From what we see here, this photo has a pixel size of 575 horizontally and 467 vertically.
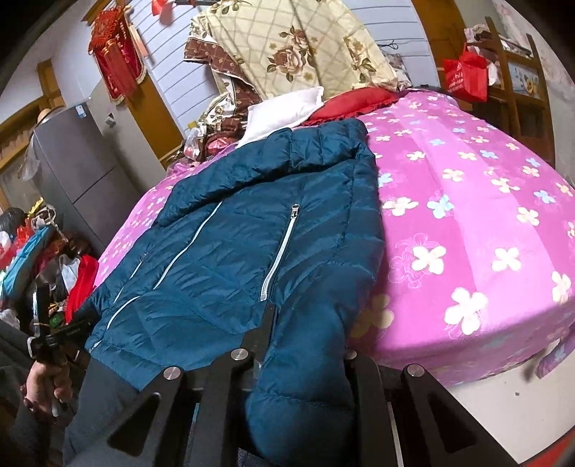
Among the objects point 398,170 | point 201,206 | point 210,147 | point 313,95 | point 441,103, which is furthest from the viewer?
point 210,147

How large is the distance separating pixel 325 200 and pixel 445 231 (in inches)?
5.85

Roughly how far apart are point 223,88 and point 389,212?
4.151ft

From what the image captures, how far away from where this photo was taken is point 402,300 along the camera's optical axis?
0.523ft

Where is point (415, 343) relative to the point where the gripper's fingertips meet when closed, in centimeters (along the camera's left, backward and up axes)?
(-9.0, -0.3, -2.8)

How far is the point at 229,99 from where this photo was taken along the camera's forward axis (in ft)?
3.231

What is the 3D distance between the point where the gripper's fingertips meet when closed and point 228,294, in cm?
10.8

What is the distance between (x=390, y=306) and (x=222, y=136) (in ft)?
3.825

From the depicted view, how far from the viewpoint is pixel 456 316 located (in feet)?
0.422

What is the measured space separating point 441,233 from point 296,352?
196 millimetres

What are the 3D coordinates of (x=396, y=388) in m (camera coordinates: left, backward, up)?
(-0.039, -0.063, -0.049)

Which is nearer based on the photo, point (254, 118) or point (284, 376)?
point (284, 376)

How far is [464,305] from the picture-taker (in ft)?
0.427

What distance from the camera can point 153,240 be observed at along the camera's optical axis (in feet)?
1.426

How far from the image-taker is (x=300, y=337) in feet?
0.274

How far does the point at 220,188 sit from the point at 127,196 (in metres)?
1.463

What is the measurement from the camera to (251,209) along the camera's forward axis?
1.075ft

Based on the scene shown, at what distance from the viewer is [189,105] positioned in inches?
44.09

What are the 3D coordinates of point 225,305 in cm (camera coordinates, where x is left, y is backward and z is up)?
(6.2, -20.5, -4.9)

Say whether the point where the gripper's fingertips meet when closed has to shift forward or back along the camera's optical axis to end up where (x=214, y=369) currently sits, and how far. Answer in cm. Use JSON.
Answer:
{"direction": "back", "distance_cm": 6.1}

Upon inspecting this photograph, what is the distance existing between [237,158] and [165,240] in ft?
0.731

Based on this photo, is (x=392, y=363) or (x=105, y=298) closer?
(x=392, y=363)

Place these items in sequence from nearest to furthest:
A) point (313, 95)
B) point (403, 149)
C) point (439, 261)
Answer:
point (439, 261) → point (403, 149) → point (313, 95)

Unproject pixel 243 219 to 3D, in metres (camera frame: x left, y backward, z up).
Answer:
(0.067, -0.314, 0.051)

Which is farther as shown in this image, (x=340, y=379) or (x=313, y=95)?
(x=313, y=95)

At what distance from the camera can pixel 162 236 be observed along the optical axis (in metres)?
0.423

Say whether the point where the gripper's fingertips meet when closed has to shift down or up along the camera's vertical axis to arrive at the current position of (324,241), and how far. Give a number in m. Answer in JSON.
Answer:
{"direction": "up", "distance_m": 0.048}
